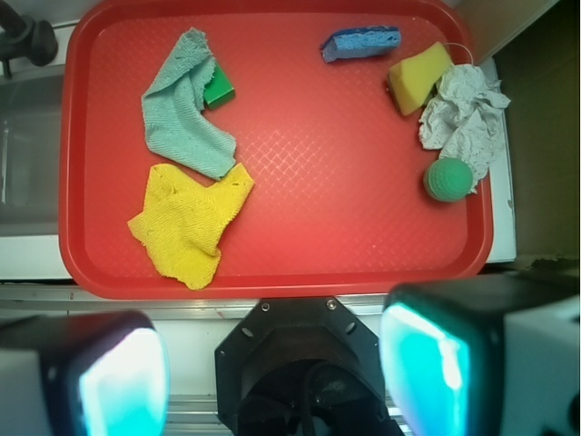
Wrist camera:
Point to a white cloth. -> <465, 117>
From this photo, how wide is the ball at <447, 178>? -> 4.2 cm
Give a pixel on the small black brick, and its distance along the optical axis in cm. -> no small black brick in view
